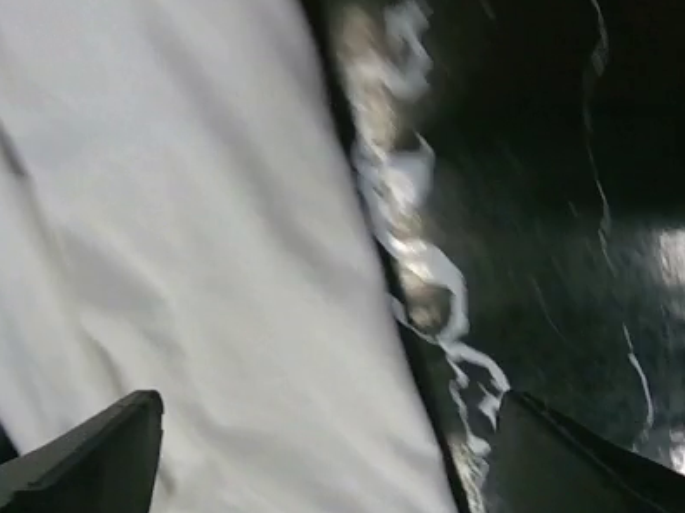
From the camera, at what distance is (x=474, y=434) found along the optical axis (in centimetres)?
22.7

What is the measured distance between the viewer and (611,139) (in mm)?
170

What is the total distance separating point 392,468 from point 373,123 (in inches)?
5.08

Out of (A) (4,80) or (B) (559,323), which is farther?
(A) (4,80)

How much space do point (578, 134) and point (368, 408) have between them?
118mm

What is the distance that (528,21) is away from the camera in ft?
0.55

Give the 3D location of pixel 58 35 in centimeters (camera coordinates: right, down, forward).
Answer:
(-8.9, -6.9, 21.8)

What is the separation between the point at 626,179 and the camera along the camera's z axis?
6.81 inches

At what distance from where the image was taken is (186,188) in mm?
226

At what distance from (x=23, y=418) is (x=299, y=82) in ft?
0.77

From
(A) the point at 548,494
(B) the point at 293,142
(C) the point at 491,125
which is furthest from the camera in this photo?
(B) the point at 293,142

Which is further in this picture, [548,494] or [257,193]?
[257,193]

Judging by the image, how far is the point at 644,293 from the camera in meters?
0.18

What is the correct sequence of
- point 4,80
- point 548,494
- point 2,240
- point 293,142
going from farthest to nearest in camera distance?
point 2,240
point 4,80
point 293,142
point 548,494

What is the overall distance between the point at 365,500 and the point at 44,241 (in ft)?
0.53

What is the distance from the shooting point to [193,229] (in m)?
0.23

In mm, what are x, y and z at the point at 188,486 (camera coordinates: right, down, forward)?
(-71, 105, 301)

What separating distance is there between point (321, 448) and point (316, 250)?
86 millimetres

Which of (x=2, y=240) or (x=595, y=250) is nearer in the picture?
(x=595, y=250)

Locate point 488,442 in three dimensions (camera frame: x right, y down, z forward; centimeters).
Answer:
(4.9, 6.3, 22.6)

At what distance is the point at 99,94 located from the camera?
22.2cm

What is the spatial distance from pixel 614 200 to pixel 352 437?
128 mm

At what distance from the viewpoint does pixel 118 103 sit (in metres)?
0.22
